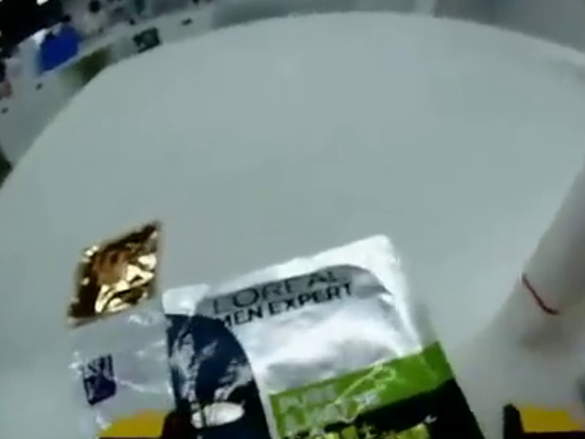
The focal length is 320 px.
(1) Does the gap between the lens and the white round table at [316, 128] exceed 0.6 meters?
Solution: no
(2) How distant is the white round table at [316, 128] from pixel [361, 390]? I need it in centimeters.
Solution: 21 centimeters
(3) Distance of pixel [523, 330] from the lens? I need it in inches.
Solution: 4 inches
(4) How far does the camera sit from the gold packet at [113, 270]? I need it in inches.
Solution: 7 inches
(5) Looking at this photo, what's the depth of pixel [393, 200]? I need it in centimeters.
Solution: 19 centimeters
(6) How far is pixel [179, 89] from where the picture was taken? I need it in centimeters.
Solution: 40 centimeters
